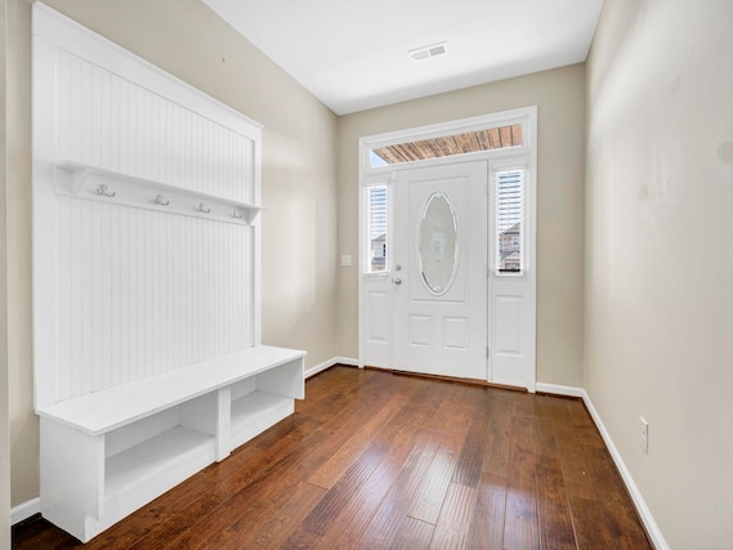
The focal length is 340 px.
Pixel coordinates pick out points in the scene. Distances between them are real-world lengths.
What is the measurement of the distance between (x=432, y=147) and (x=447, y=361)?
2.14m

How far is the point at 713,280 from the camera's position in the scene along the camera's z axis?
3.19 feet

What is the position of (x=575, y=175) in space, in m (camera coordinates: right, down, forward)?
(1.76, -0.83, 2.82)

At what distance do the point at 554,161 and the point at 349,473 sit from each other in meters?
2.86

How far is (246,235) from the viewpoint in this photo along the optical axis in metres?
2.67

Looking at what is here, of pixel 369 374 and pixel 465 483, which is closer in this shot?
pixel 465 483

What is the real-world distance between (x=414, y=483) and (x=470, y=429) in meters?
0.73

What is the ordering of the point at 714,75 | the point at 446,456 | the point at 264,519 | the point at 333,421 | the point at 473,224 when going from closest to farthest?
the point at 714,75
the point at 264,519
the point at 446,456
the point at 333,421
the point at 473,224

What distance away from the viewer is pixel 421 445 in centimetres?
211

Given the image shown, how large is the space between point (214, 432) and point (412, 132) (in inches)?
121

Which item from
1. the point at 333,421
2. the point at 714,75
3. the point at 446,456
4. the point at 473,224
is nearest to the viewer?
the point at 714,75

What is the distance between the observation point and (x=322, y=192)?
3621 mm

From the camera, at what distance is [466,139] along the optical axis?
3279 millimetres

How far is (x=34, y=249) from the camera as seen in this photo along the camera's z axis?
5.07ft

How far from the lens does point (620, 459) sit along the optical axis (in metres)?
1.77

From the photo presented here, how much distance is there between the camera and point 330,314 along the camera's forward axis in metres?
3.76

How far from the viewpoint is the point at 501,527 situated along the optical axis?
4.66 ft

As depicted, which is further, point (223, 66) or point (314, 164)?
point (314, 164)

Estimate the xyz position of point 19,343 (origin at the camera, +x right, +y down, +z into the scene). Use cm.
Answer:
(-146, 29, 151)

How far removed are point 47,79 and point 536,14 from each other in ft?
9.28

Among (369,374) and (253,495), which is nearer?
(253,495)

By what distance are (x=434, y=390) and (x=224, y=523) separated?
195cm

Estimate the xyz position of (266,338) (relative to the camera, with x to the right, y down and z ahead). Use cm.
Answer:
(-82, 52, 288)
